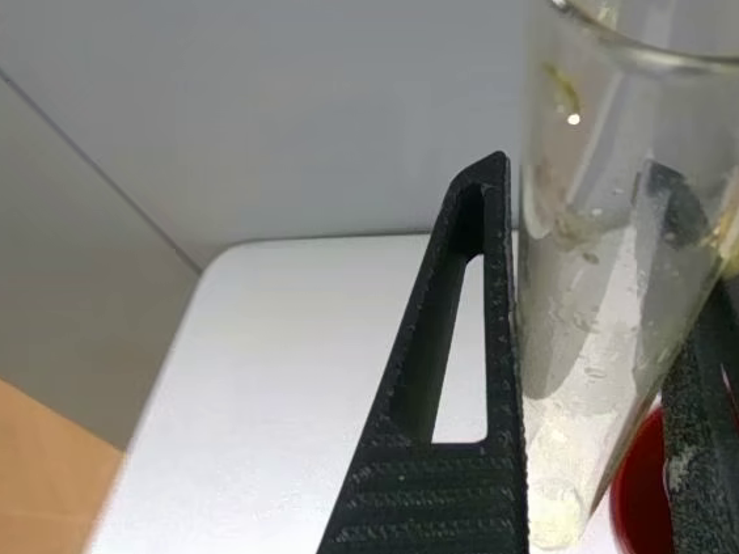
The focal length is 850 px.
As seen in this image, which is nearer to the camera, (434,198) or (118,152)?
(434,198)

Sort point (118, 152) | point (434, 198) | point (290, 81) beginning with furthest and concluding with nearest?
point (118, 152)
point (434, 198)
point (290, 81)

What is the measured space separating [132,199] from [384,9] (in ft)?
0.83

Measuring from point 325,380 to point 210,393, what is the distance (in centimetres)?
7.2

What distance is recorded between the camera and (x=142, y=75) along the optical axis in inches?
17.58

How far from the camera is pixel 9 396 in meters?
1.80

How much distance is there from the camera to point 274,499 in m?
0.45

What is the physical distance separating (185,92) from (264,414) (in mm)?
178

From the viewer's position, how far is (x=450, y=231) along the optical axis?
0.373ft

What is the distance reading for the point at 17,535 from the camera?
5.288 feet

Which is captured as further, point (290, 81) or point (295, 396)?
point (295, 396)

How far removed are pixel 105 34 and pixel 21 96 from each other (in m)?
0.09

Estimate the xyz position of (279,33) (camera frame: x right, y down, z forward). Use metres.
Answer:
(-0.040, -0.113, 0.395)

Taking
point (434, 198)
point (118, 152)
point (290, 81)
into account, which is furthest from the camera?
point (118, 152)

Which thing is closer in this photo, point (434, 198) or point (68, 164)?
point (434, 198)

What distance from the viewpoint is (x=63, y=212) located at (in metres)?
0.59

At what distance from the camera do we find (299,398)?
0.48 meters

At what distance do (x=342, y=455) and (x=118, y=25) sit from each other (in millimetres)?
238

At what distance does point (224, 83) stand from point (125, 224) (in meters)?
0.18

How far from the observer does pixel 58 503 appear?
1610 mm

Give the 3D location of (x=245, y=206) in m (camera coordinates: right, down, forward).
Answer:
(-0.073, -0.044, 0.531)

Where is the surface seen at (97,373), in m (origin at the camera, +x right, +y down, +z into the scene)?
(-0.248, 0.088, 0.846)

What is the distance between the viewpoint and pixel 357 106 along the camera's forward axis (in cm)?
42.6
